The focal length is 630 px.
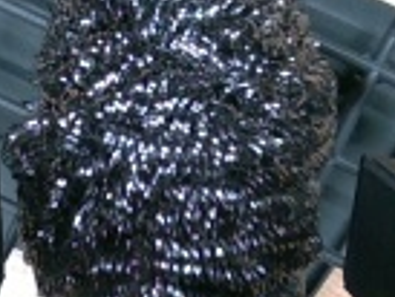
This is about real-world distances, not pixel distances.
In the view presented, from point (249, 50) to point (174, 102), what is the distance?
0.013 meters

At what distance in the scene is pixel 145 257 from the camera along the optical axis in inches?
3.50

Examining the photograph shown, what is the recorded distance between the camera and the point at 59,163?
3.46 inches

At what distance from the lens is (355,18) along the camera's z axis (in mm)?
166

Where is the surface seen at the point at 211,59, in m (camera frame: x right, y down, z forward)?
(0.002, -0.013, 0.090)

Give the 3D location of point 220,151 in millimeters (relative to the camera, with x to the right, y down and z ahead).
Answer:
(3, 0, 88)

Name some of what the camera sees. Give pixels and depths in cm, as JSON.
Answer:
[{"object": "dark glinting scouring ball", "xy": [171, 136], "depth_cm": 8.8}]

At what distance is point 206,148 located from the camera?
0.088 metres

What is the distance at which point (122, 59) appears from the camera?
0.089 meters

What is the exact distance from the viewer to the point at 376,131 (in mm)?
163

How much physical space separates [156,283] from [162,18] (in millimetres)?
38

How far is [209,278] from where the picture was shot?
0.291 feet

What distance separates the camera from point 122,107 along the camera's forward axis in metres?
0.088
